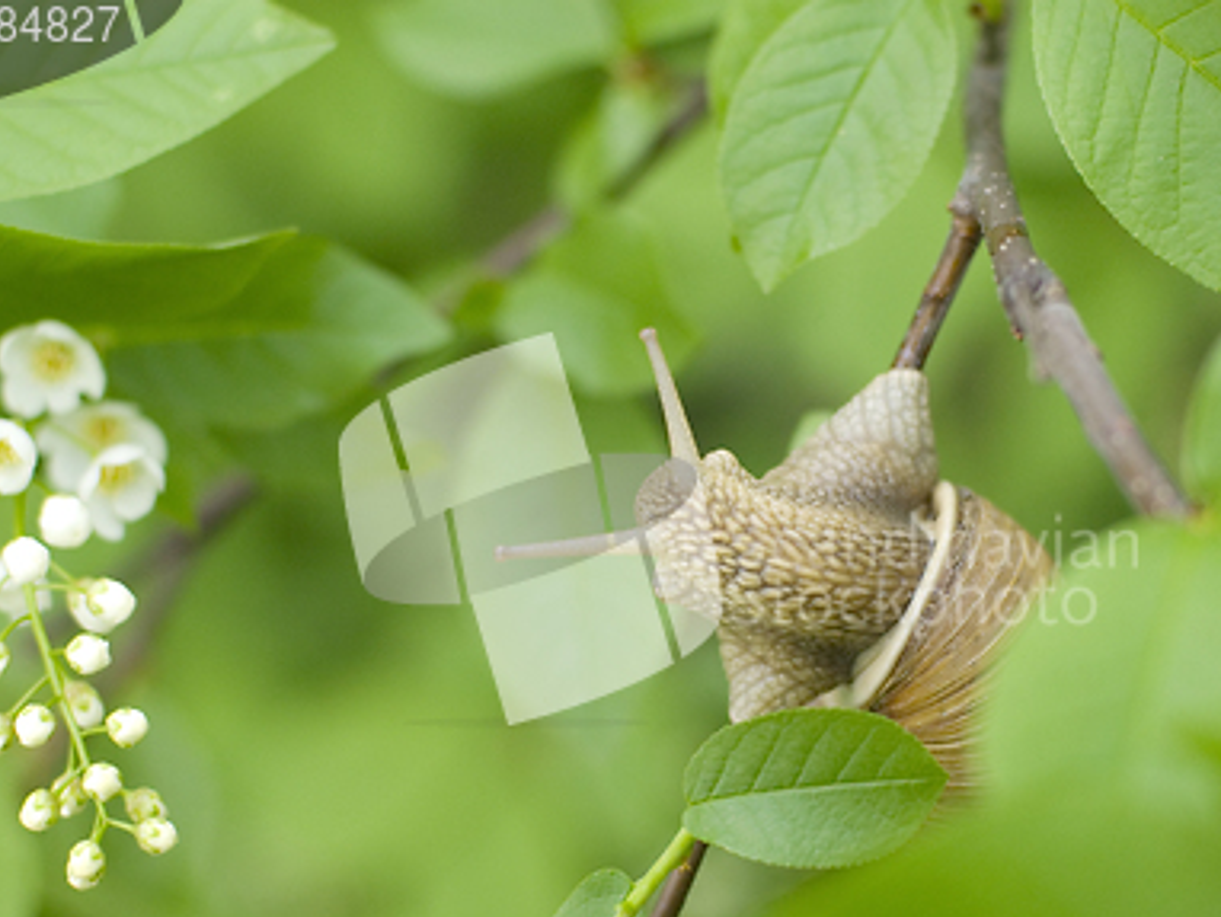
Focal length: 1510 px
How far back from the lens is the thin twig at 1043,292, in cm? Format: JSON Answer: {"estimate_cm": 15.7}
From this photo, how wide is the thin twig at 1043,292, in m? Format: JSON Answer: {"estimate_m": 0.006}
